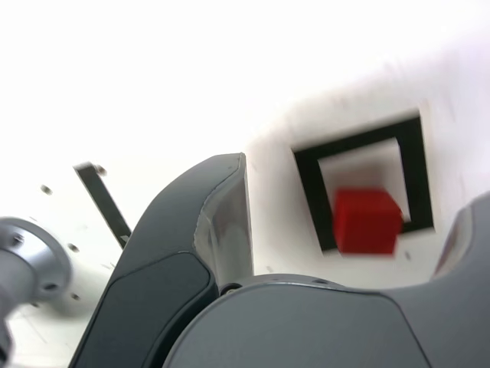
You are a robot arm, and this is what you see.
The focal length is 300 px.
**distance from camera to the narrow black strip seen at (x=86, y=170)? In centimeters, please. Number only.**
26.9

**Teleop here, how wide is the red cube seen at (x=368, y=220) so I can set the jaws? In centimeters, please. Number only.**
4.9

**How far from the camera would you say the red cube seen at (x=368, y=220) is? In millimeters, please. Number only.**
214

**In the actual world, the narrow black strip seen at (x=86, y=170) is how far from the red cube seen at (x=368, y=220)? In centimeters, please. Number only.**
24.2

